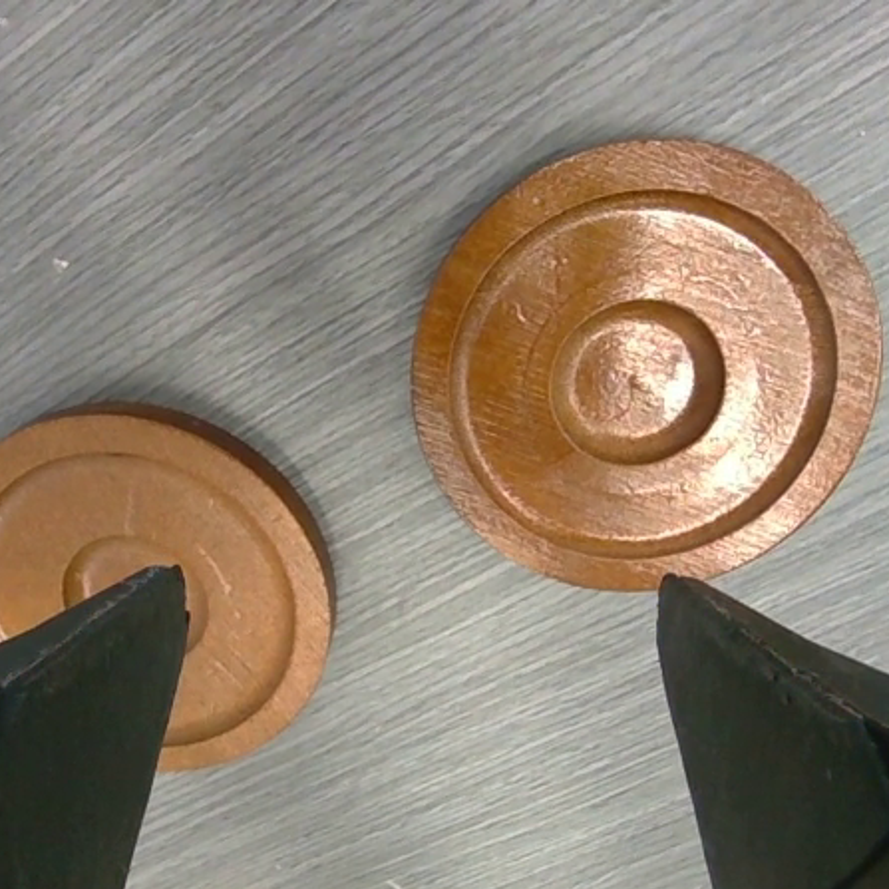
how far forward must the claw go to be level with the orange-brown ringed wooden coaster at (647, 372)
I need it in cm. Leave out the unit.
7.0
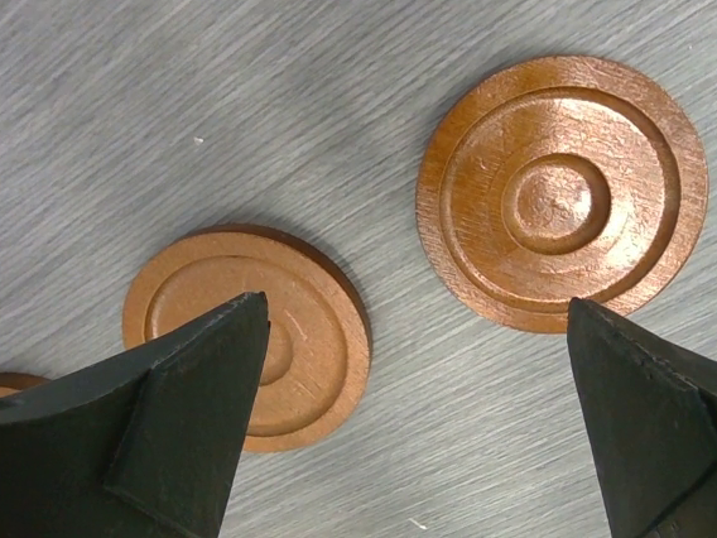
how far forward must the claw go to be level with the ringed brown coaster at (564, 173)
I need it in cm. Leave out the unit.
7.1
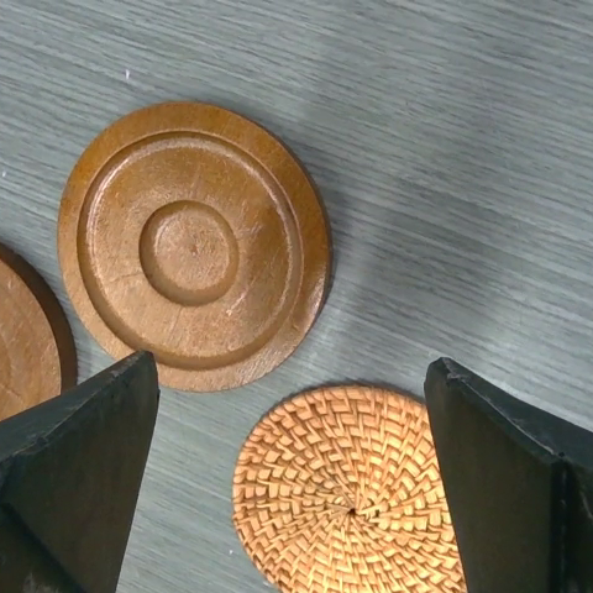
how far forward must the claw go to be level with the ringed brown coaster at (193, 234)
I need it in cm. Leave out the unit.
7.1
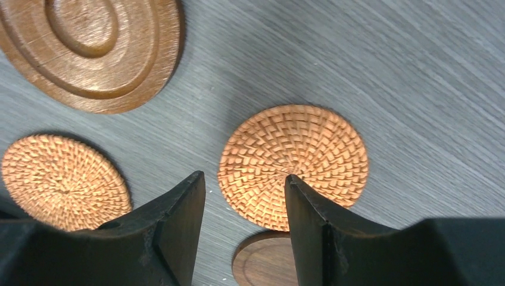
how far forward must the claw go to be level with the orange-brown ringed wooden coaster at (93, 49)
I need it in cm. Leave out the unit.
5.8
